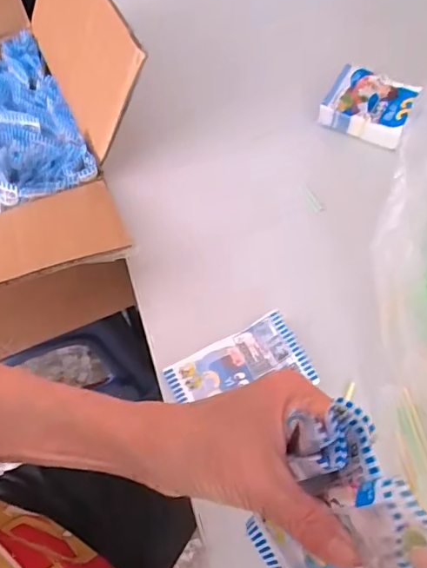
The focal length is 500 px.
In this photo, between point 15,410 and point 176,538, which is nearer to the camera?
point 15,410

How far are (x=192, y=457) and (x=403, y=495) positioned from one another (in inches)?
3.53

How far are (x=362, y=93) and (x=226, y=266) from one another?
9.21 inches

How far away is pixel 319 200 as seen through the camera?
0.475 m

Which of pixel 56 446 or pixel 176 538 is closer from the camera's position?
pixel 56 446

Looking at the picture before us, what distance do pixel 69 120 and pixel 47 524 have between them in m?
0.396

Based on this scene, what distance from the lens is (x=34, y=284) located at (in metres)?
0.570

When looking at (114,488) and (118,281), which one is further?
(118,281)

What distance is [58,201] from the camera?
49.0 centimetres

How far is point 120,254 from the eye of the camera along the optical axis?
40.4 cm

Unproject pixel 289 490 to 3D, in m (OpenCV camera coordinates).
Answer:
(0.034, 0.093, 0.225)

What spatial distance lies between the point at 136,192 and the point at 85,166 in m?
0.055

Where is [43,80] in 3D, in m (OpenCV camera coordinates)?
(-0.197, -0.236, 0.592)

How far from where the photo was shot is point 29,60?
604mm

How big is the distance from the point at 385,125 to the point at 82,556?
0.484 meters

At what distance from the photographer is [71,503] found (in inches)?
19.23

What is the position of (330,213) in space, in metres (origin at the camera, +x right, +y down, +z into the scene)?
(0.107, -0.065, 0.468)

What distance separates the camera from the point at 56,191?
492 mm

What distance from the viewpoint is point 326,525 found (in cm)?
22.1

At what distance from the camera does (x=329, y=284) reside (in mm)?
424

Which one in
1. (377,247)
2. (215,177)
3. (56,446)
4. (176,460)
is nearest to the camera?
(176,460)

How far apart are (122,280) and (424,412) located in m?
0.378

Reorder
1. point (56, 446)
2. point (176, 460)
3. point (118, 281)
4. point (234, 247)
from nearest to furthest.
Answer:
1. point (176, 460)
2. point (56, 446)
3. point (234, 247)
4. point (118, 281)
